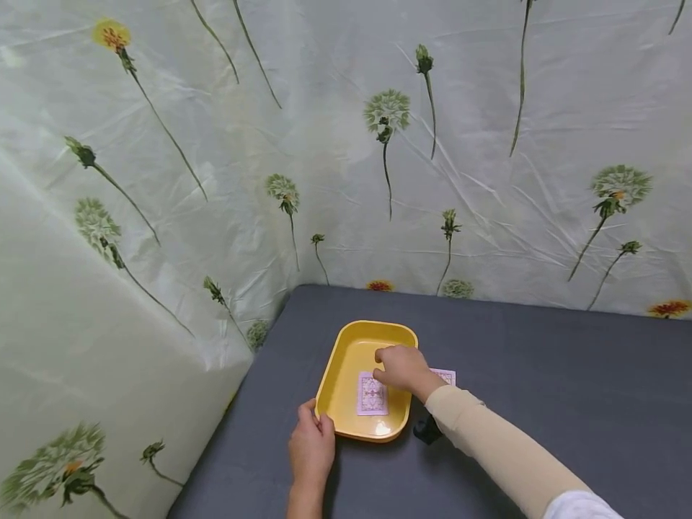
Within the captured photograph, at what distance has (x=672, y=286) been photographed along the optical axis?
0.617 metres

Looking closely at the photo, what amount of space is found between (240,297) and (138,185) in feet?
1.116

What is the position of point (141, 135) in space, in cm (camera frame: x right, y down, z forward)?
(-28.3, -19.0, 48.2)

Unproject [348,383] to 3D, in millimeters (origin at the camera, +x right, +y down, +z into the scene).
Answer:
(6, 273, 669)

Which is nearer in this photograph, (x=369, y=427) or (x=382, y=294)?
(x=369, y=427)

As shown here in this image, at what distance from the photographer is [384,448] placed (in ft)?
1.887

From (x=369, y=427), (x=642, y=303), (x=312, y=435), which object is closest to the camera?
(x=312, y=435)

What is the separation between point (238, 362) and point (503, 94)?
70.2cm

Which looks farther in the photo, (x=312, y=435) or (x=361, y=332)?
(x=361, y=332)

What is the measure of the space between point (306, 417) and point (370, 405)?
0.467ft

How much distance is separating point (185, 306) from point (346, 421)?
1.172 ft

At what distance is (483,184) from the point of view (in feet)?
1.961

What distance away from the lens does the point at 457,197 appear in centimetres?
63.4

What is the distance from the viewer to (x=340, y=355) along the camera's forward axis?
0.717 meters

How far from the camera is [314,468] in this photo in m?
0.480

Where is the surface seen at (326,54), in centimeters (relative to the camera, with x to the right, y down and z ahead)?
(-2.9, -34.0, 50.6)

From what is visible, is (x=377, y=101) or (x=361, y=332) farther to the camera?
(x=361, y=332)

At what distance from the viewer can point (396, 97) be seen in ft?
1.762

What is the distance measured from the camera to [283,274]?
87.7cm

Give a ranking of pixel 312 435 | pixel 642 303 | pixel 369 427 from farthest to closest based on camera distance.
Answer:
pixel 642 303
pixel 369 427
pixel 312 435

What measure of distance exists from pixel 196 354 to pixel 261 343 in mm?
288

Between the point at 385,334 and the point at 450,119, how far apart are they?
1.531 ft

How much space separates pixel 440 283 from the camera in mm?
803
